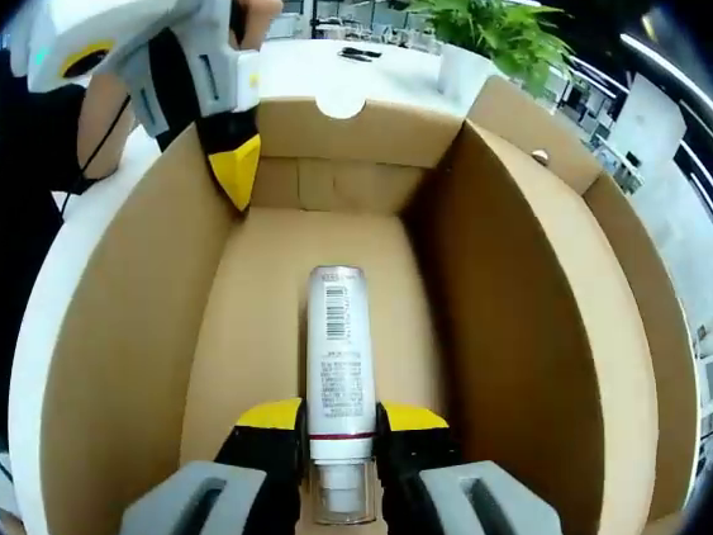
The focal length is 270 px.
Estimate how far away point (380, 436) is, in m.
0.088
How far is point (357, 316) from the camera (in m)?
0.125
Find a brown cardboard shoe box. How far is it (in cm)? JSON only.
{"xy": [526, 312], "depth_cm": 8.5}
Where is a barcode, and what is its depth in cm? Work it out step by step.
Pixel: (333, 293)
Edge pixels: (336, 285), (336, 339)
Apparent size = 339 − 285 = 54 px
Actual size ≈ 2.6 cm
Depth = focal length × actual size / apparent size = 270 × 2.6 / 54 = 13.0 cm
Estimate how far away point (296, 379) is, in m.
0.133
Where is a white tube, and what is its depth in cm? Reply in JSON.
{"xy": [340, 344], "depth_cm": 11.5}
